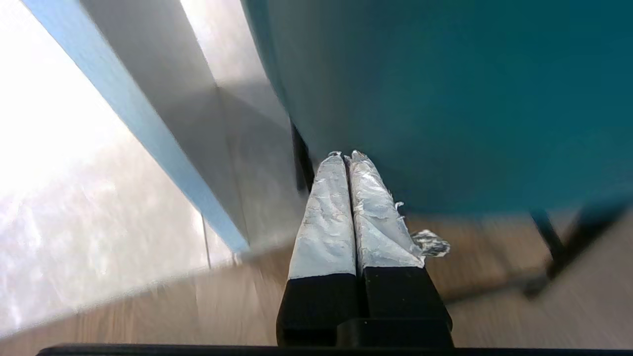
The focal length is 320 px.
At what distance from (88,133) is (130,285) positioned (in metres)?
0.564

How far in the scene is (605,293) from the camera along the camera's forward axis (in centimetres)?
68.9

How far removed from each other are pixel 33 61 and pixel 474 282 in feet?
5.585

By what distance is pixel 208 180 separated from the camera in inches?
20.81

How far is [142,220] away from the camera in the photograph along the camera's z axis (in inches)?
32.67

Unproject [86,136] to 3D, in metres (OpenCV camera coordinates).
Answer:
(-0.726, -0.142, 1.004)

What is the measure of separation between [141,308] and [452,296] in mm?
688

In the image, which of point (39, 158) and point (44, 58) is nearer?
point (39, 158)

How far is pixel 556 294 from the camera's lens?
2.271ft

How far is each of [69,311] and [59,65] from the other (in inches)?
39.50

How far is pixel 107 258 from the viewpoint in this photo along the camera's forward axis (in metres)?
0.774

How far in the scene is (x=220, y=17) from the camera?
1351 millimetres

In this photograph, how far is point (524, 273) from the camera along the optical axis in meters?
0.719

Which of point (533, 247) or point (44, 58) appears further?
point (44, 58)

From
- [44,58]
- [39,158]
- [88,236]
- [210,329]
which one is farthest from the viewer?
[44,58]

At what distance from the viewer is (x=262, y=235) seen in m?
0.791

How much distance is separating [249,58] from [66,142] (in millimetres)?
660

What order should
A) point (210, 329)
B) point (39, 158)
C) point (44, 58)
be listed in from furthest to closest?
1. point (44, 58)
2. point (39, 158)
3. point (210, 329)

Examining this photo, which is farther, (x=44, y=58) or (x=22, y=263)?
(x=44, y=58)

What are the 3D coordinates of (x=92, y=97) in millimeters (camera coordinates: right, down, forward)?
(-778, -295, 1108)

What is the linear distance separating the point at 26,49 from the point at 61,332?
3.997 feet

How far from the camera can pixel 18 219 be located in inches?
33.35

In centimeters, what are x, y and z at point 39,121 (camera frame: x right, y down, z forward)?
(-91.8, -19.9, 105.4)
